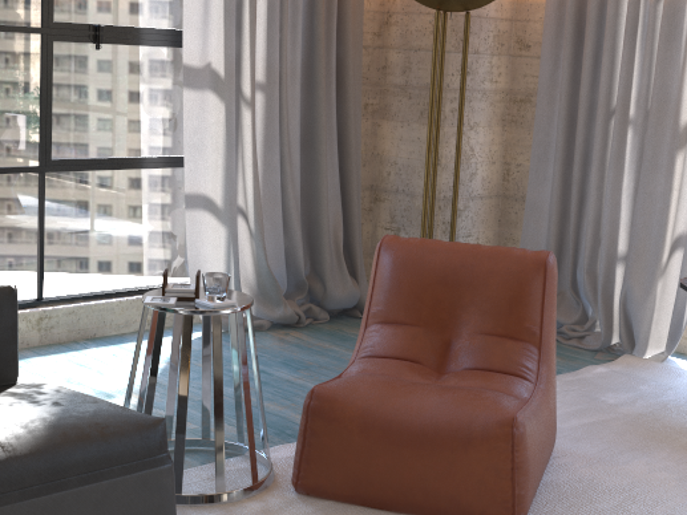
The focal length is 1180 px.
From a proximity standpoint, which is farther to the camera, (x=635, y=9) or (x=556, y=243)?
(x=556, y=243)

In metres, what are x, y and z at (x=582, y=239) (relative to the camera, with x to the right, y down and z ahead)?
(1.26, -0.09, 6.14)

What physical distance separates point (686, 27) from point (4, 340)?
3565 mm

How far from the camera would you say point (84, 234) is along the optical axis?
5640mm

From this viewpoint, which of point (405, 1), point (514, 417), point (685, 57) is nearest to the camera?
point (514, 417)

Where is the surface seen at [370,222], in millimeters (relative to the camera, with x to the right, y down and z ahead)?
(155, -205, 6823)

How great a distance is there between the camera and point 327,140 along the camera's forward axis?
6.20 m

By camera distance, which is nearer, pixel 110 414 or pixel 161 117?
pixel 110 414

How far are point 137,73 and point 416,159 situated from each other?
166cm

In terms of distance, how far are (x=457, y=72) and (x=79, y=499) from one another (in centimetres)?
377

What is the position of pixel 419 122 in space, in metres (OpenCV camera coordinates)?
(0.42, -0.75, 6.48)

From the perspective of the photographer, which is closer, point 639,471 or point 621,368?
point 639,471

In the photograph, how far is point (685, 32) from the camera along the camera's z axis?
5563 mm

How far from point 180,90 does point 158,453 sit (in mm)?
2838

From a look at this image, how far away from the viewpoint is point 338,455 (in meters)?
3.76

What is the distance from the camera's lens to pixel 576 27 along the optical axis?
6051mm

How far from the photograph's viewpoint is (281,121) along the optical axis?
19.6ft

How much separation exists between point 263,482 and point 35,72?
2.42 metres

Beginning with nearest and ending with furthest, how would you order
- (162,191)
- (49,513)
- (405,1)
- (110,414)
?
(49,513) → (110,414) → (162,191) → (405,1)

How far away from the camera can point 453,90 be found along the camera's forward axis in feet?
20.8

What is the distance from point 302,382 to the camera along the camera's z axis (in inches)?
201

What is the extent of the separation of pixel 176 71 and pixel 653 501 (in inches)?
125

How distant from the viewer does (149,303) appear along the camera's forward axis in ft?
12.2
